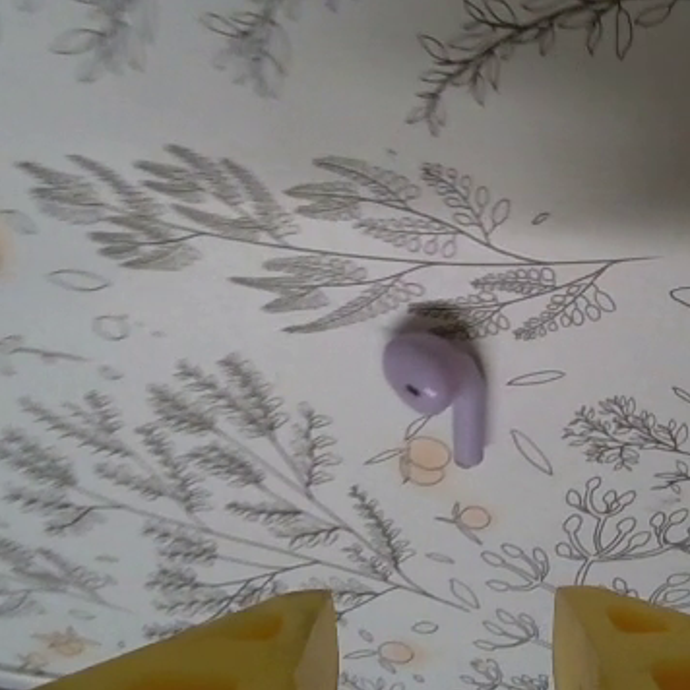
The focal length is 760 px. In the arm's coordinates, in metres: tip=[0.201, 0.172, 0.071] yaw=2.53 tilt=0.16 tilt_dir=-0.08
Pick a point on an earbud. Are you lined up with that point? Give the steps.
Earbud: pixel (433, 373)
Where the gripper would land: (481, 370)
Error right in the image ≈ -0.008 m
Error up in the image ≈ 0.003 m
Image right, in the arm's axes = (cos(yaw), sin(yaw)) = (cos(2.53), sin(2.53)) = (-0.819, 0.574)
Image up, in the arm's axes = (-sin(yaw), cos(yaw)) = (-0.574, -0.819)
Move = error right × image right + error up × image up = -0.008 × (-0.819, 0.574) + 0.003 × (-0.574, -0.819) = (0.005, -0.007) m
Goal = tip + move = (0.201, 0.172) + (0.005, -0.007) = (0.206, 0.165) m
Length of the move = √(0.005² + (-0.007)²) = 0.009 m
Lined up (within 0.02 m)? 0.009 < 0.02, so yes
